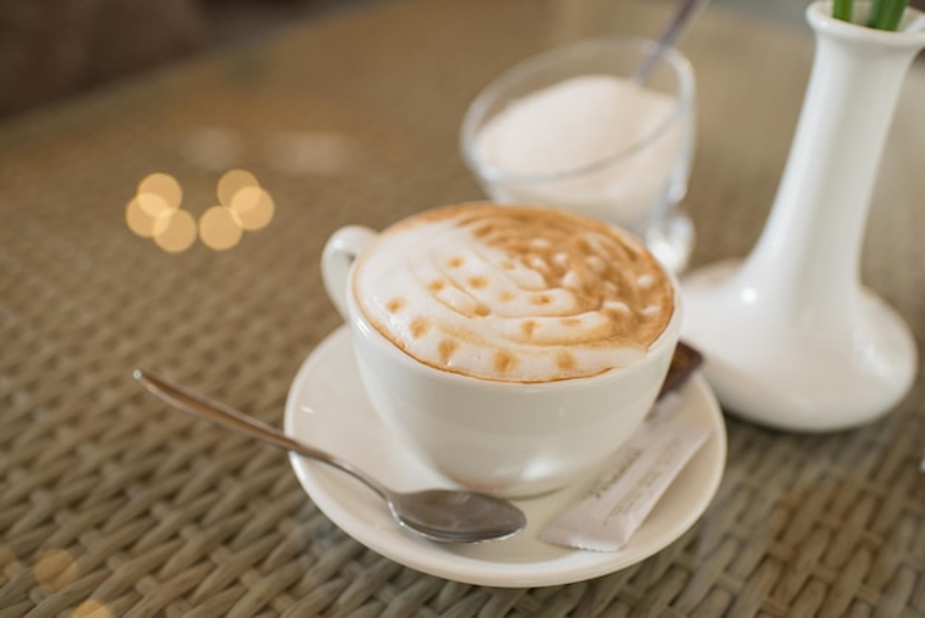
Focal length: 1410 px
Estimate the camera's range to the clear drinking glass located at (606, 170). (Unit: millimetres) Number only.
625

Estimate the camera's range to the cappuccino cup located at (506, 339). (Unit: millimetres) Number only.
456

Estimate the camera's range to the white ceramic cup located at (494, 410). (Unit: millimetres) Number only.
450

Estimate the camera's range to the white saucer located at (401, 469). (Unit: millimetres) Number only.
509

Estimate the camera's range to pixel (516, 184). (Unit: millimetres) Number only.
622

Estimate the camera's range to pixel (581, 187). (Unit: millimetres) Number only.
626

